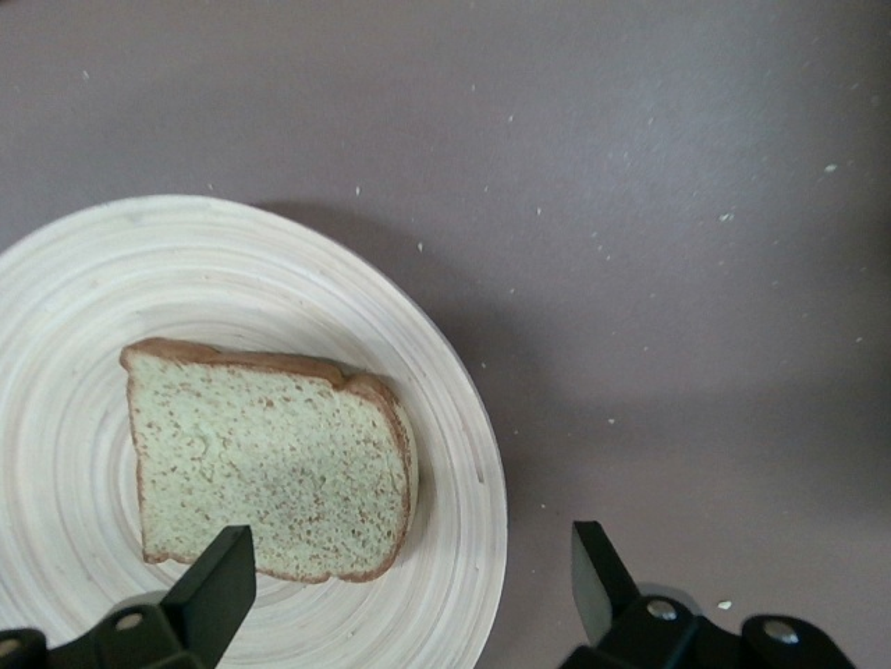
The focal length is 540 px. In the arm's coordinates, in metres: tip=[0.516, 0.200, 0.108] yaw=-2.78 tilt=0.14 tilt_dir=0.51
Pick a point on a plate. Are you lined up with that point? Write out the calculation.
Plate: at (446, 403)
Where the gripper would land: (447, 446)
Error right in the image ≈ -0.001 m
Error up in the image ≈ 0.021 m
Image right, in the arm's axes = (cos(yaw), sin(yaw)) = (cos(-2.78), sin(-2.78)) = (-0.935, -0.354)
Image up, in the arm's axes = (-sin(yaw), cos(yaw)) = (0.354, -0.935)
Move = error right × image right + error up × image up = -0.001 × (-0.935, -0.354) + 0.021 × (0.354, -0.935) = (0.008, -0.019) m
New position = tip + move = (0.516, 0.200) + (0.008, -0.019) = (0.524, 0.181) m
Distance to move = √(0.008² + (-0.019)²) = 0.021 m
Lined up (within 0.02 m)? 0.021 ≥ 0.02, so no
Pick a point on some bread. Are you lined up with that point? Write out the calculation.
Bread: at (265, 466)
Where the gripper would land: (447, 446)
Error right in the image ≈ -0.088 m
Error up in the image ≈ -0.013 m
Image right, in the arm's axes = (cos(yaw), sin(yaw)) = (cos(-2.78), sin(-2.78)) = (-0.935, -0.354)
Image up, in the arm's axes = (-sin(yaw), cos(yaw)) = (0.354, -0.935)
Move = error right × image right + error up × image up = -0.088 × (-0.935, -0.354) + (-0.013) × (0.354, -0.935) = (0.078, 0.043) m
New position = tip + move = (0.516, 0.200) + (0.078, 0.043) = (0.594, 0.243) m
Distance to move = √(0.078² + 0.043²) = 0.089 m
Lined up (within 0.02 m)? 0.089 ≥ 0.02, so no
